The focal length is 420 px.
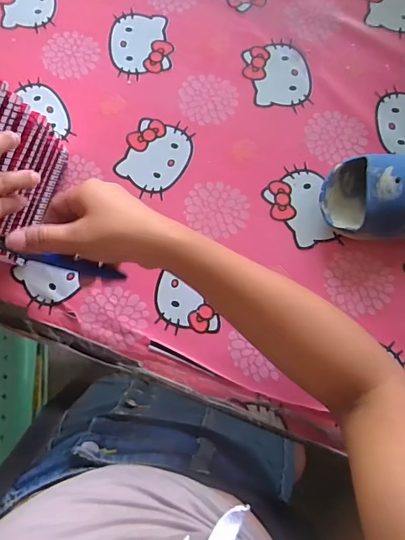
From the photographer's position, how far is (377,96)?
0.437 m

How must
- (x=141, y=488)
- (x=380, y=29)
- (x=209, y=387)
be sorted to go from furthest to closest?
(x=380, y=29) > (x=209, y=387) > (x=141, y=488)

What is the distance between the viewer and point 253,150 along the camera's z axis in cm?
44.1

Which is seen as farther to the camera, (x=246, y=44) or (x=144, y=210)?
(x=246, y=44)

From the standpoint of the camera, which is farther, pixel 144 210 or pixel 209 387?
pixel 209 387

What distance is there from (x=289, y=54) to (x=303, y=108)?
7.0 centimetres

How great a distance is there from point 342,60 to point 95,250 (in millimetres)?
352

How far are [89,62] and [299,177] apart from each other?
0.278 meters

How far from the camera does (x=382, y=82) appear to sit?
0.439 metres

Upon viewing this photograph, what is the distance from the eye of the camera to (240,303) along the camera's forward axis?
12.51 inches

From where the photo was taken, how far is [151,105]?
45.8 cm

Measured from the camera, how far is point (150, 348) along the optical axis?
0.417 meters

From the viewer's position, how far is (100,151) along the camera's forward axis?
17.97 inches

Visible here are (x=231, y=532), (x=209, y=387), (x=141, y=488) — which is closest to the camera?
(x=231, y=532)

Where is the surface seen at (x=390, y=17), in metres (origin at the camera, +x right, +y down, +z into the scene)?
(0.221, -0.296, 0.450)

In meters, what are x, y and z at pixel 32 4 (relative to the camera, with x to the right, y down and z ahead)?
(-0.205, -0.322, 0.492)

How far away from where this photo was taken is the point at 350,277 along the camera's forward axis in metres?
0.411

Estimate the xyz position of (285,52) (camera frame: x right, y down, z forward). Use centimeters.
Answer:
(9.6, -25.1, 45.3)

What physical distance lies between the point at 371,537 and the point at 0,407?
1.995ft

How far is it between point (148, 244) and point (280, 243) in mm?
161

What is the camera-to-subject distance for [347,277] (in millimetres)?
411

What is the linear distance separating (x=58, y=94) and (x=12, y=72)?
0.062 meters
